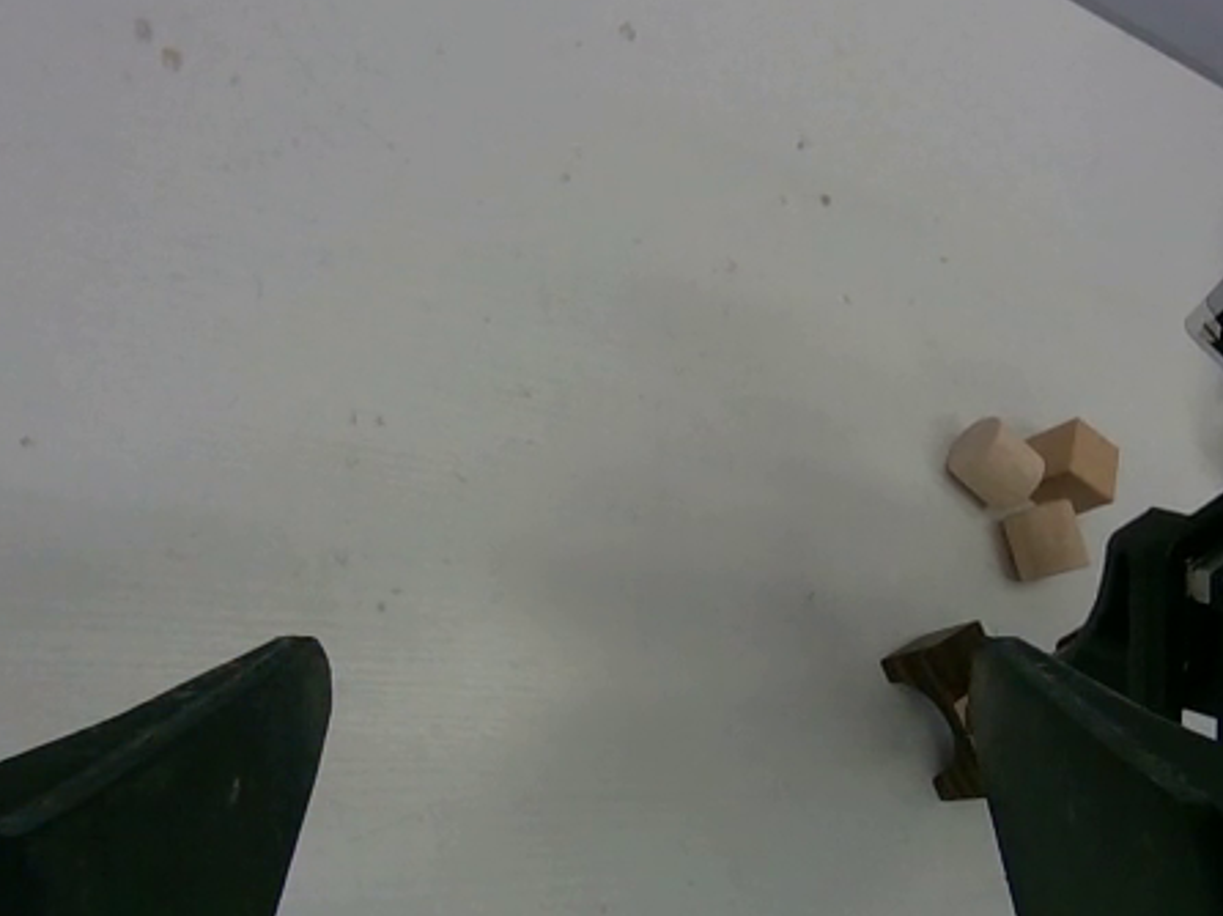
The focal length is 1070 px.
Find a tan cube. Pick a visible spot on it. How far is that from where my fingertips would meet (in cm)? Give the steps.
Where the fingertips would meet: pixel (638, 712), depth ≈ 14.8 cm
Tan cube: pixel (1079, 456), depth ≈ 46.6 cm
Forward = object depth − fingertip depth = 46.6 − 14.8 = 31.8 cm
Right of the fingertips ≈ 17.5 cm
Down from the fingertips ≈ -5.9 cm
Straight-line distance = √(forward² + right² + down²) = √(31.8² + 17.5² + (-5.9)²) = 36.8 cm
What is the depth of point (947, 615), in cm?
43.8
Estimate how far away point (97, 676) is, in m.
0.271
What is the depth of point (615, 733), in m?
0.344
